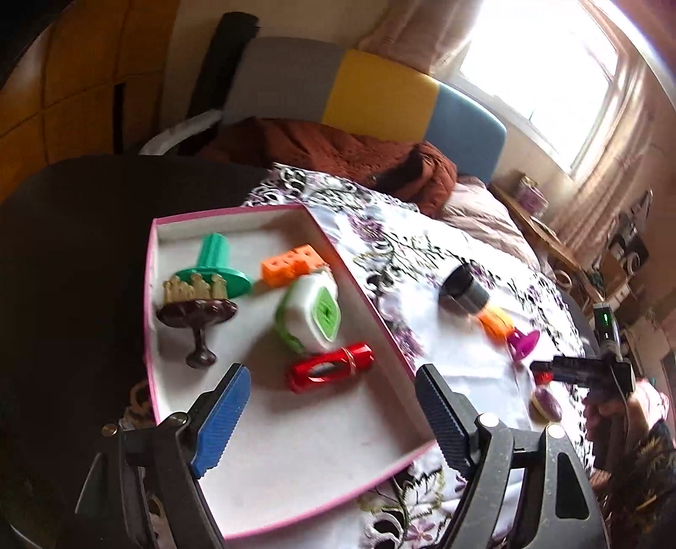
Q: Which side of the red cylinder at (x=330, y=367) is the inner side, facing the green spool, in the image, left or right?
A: left
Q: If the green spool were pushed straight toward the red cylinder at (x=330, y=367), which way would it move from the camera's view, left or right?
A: right
